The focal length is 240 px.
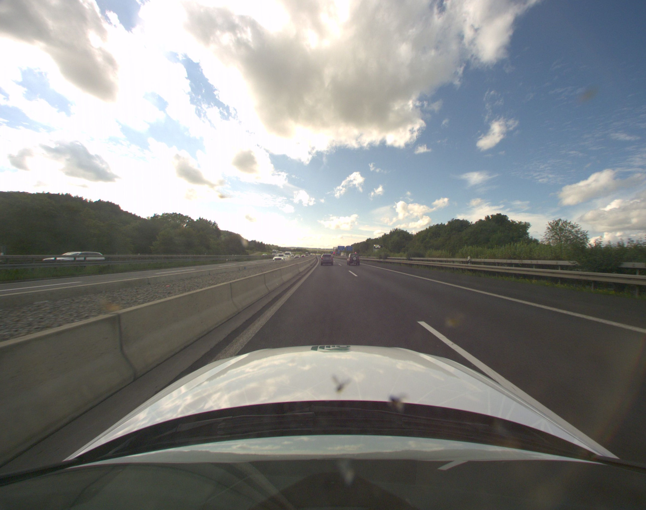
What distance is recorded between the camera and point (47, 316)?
354 centimetres

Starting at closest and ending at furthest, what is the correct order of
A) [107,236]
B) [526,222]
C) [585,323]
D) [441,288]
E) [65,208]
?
[585,323], [441,288], [65,208], [107,236], [526,222]

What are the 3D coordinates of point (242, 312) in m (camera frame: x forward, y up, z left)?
(6.68, -1.61, 2.35)

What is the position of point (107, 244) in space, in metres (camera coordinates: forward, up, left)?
(45.67, 1.66, 41.57)

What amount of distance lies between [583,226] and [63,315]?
75.6 m

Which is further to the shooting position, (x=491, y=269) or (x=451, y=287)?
(x=491, y=269)

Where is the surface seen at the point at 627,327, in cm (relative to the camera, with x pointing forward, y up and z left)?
(471, -142, -584)

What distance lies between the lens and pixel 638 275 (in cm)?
788

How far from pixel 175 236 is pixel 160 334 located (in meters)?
75.6

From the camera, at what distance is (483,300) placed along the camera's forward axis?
769cm

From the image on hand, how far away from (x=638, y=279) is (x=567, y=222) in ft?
205

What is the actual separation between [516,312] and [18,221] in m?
57.2

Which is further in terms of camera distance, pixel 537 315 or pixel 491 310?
pixel 491 310

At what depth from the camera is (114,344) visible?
296 cm

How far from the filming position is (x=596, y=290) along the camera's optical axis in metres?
9.02

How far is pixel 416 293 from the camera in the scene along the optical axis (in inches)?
359

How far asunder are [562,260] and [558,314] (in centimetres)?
702

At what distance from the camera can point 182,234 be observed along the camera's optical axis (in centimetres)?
6986

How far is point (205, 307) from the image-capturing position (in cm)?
515

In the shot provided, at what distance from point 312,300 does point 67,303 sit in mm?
5634

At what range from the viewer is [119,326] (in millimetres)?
3084

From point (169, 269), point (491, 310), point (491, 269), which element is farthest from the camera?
point (169, 269)

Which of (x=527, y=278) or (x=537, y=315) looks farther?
(x=527, y=278)
